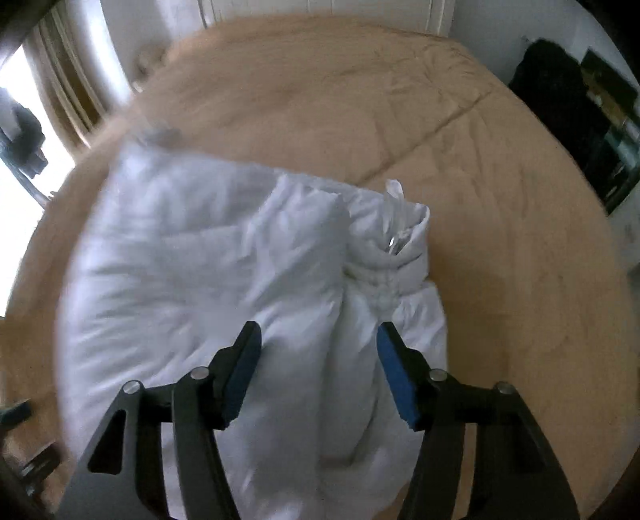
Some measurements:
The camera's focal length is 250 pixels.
How far is the spot at (483, 245) from me, looking through this camera (centimeters)? Leave out the unit. 20.6
How far is the spot at (486, 167) from me, looking through this camera (centimeters)? Leave out the unit. 28.2
How far is the spot at (368, 137) from me, looking through this camera (centimeters)? Leave out the unit. 28.0
How far is the spot at (435, 231) from me, looking through this camera (centimeters)? Leave out the unit. 21.5
